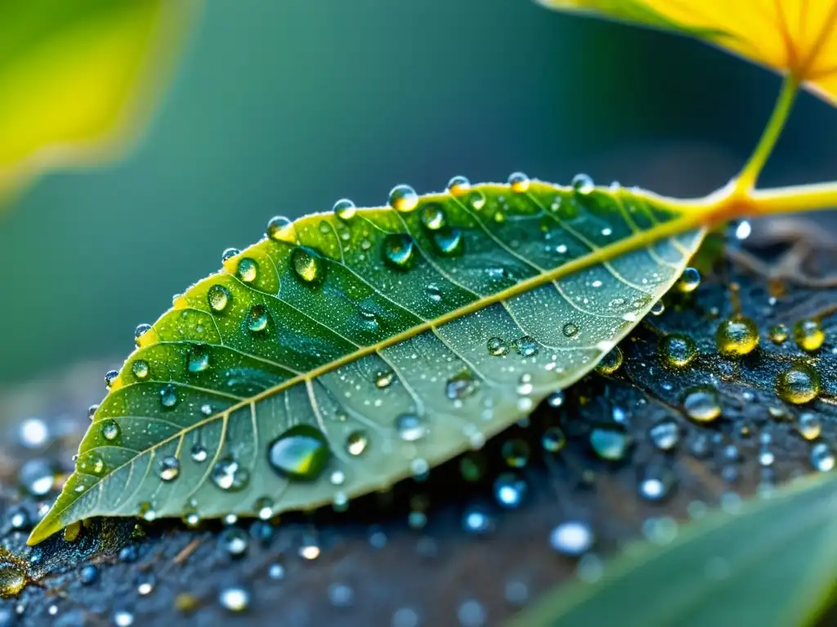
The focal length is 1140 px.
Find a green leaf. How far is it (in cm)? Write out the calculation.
Position in the image: (372, 346)
Opposite edges: (35, 531), (698, 211)
Apparent size = sqrt((698 - 35)^2 + (531 - 211)^2) = 736 px
True size ≈ 5.6 cm
Depth = focal length * true size / apparent size = 1140 * 5.6 / 736 = 8.7 cm
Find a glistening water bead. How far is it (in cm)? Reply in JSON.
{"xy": [300, 453], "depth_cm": 8.2}
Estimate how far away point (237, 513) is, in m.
0.08
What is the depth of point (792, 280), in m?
0.11
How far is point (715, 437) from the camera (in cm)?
8.5
